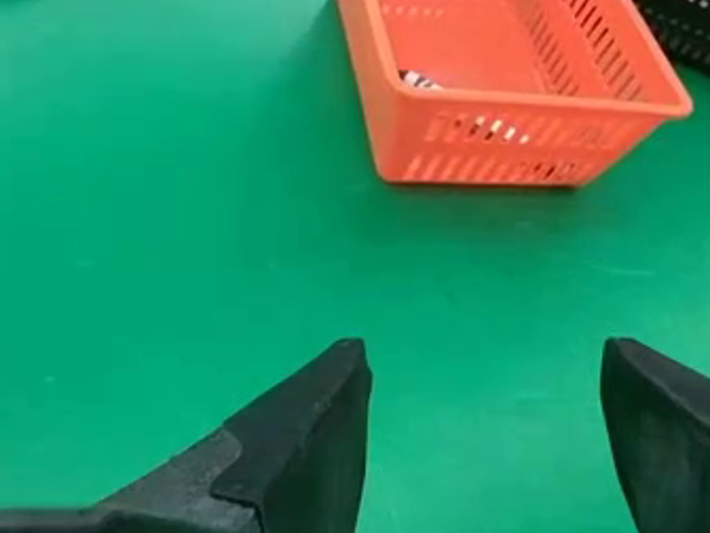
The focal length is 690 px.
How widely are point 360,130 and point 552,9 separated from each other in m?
0.111

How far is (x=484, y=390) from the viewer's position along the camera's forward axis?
0.217 m

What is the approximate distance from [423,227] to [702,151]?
0.159 meters

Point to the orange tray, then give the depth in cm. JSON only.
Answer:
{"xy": [491, 24], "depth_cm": 32.5}

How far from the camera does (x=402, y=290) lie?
0.233 m

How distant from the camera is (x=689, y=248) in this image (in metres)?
0.273

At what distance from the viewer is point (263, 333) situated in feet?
0.699

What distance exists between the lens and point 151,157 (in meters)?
0.242

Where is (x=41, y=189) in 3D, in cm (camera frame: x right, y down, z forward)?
(-9.8, -2.4, 22.5)

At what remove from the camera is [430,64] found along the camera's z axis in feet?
0.979

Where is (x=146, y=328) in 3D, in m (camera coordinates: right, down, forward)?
(-0.060, 0.018, 0.206)

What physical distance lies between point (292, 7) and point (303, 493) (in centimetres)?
27.6

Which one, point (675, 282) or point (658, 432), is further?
point (675, 282)

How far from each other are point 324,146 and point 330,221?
1.40 inches

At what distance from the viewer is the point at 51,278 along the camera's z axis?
0.686 feet

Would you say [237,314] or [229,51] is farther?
[229,51]

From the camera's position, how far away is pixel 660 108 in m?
0.226

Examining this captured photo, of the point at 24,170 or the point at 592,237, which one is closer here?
the point at 24,170
